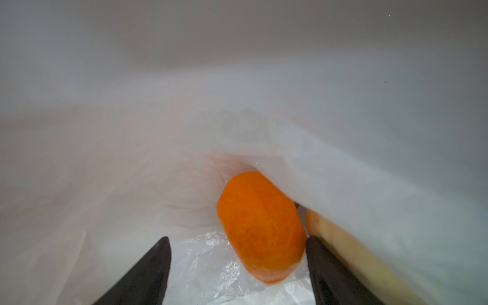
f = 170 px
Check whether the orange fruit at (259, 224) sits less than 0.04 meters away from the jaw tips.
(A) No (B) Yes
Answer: (B)
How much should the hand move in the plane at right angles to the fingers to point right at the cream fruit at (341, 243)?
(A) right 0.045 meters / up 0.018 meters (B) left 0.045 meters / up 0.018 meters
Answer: (A)
